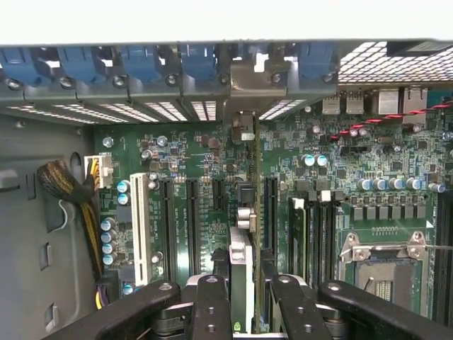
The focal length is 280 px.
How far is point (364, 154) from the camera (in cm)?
22.3
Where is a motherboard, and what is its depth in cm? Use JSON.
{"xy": [351, 183], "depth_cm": 22.4}
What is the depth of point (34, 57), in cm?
9.4
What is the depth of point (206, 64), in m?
0.096
